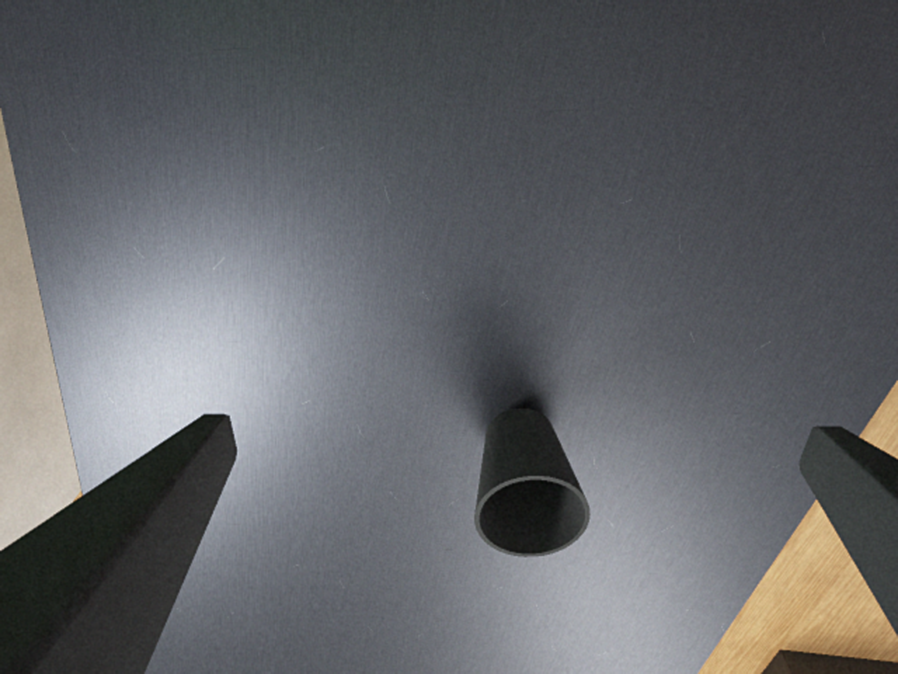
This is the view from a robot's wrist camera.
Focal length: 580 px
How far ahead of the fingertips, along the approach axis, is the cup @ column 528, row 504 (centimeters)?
Roughly 21.8 cm ahead of the tips.
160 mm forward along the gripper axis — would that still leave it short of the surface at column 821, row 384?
yes
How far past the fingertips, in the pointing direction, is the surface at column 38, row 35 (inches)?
Around 9.7 in forward.
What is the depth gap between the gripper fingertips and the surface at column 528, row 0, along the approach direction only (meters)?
Approx. 0.252 m.
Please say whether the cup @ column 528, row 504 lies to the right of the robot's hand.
yes
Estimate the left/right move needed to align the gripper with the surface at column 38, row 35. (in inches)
Just about 9.0 in left.
